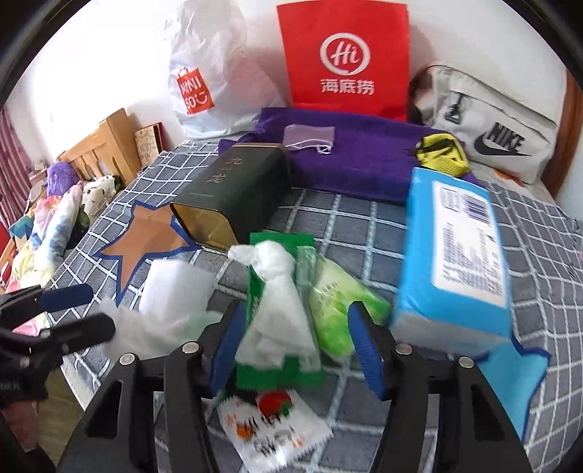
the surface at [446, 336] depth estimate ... 11 cm
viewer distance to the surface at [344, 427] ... 11 cm
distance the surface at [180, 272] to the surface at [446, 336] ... 18 cm
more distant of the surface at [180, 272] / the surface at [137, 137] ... the surface at [137, 137]
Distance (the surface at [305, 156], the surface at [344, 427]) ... 32 cm
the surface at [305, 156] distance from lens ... 31 cm
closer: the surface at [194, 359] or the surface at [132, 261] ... the surface at [194, 359]
